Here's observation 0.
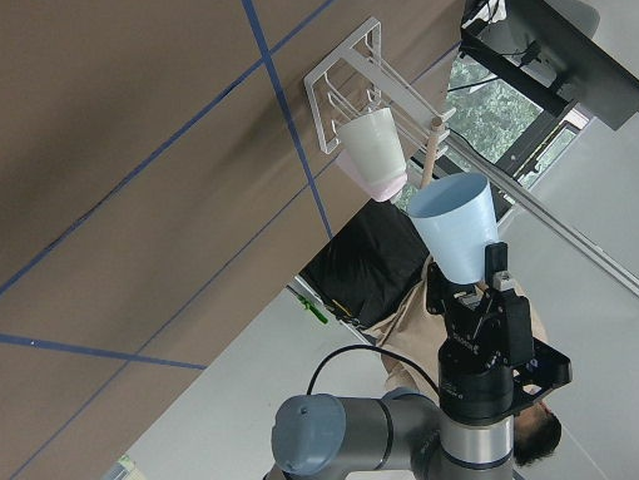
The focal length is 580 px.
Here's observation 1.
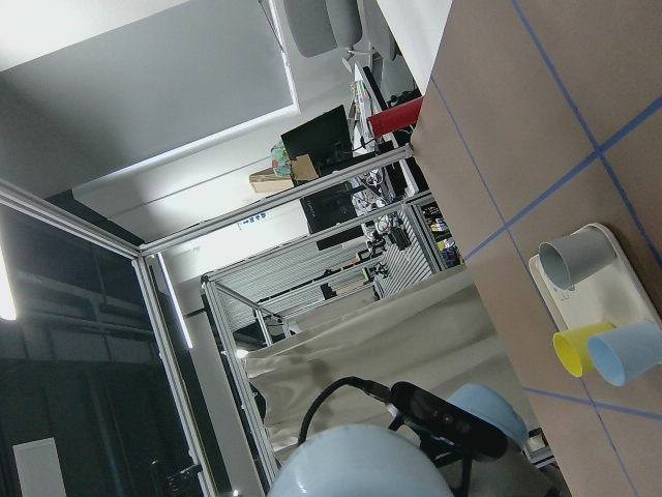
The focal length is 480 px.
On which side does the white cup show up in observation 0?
right
